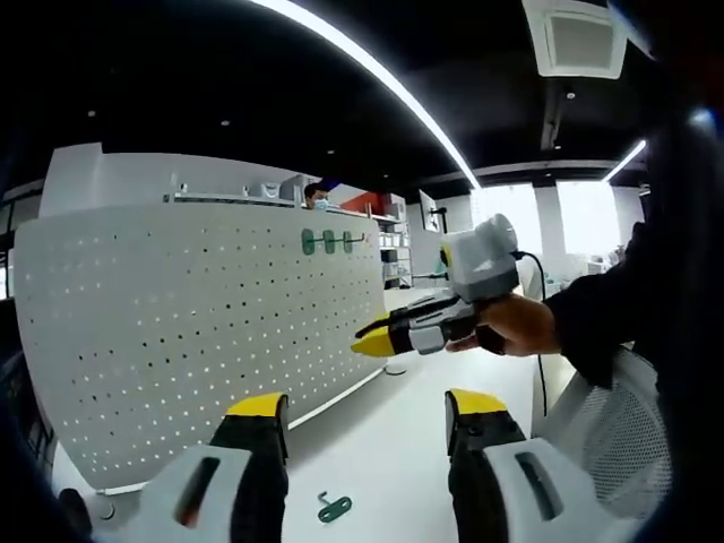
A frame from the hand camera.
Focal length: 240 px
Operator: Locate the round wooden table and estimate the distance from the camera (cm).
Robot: No round wooden table in view.
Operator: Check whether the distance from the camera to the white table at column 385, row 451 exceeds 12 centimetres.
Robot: Yes.
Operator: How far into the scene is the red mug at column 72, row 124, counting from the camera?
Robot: Can't see any red mug.
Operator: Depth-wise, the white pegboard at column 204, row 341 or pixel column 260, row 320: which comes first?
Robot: The white pegboard at column 204, row 341.
